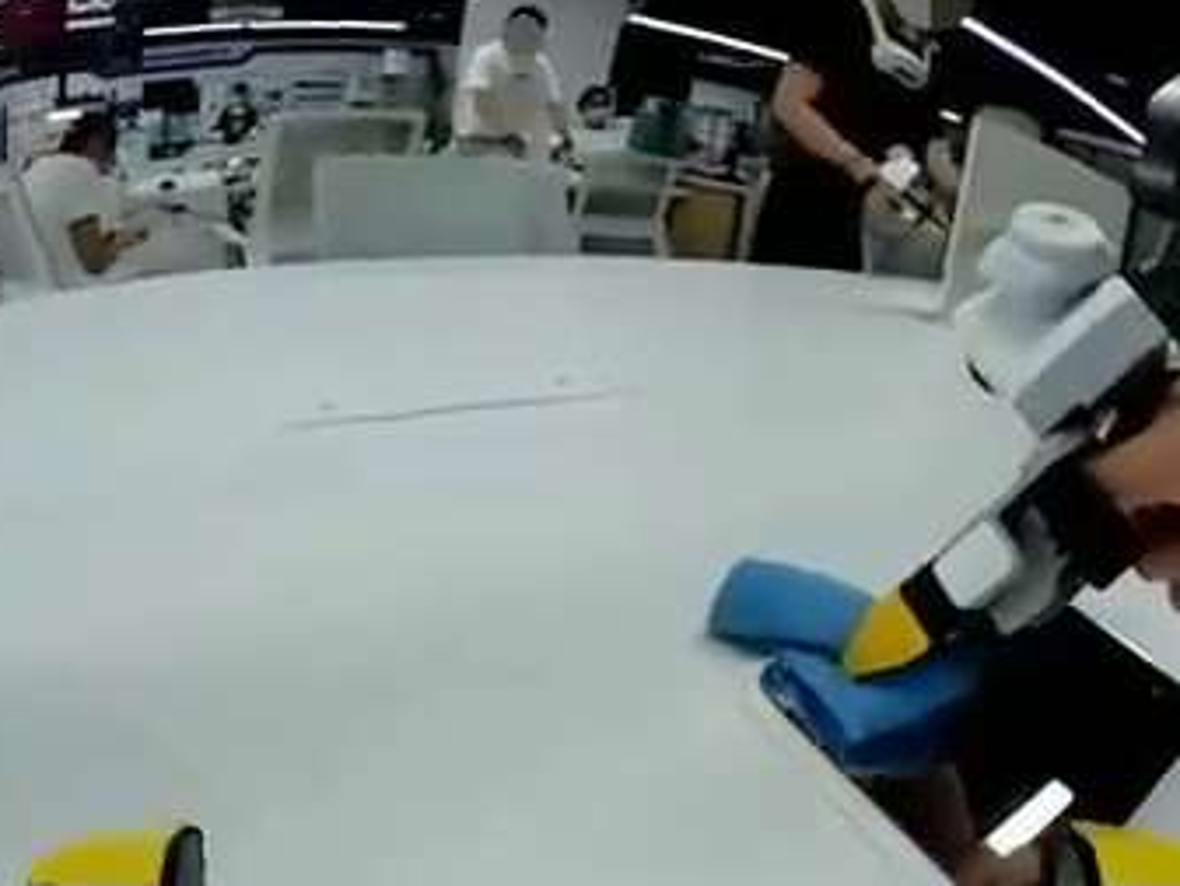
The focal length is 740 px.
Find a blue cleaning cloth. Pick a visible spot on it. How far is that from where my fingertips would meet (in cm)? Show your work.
Where the fingertips would meet: at (605, 829), depth ≈ 12.4 cm
Blue cleaning cloth: at (884, 726), depth ≈ 28.2 cm
Forward = object depth - fingertip depth = 28.2 - 12.4 = 15.8 cm
Right of the fingertips ≈ 11.0 cm
Down from the fingertips ≈ 2.4 cm
Total distance = sqrt(forward^2 + right^2 + down^2) = sqrt(15.8^2 + 11.0^2 + 2.4^2) = 19.4 cm
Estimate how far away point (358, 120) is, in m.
1.538
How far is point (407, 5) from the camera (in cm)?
432.0
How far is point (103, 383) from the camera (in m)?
0.557
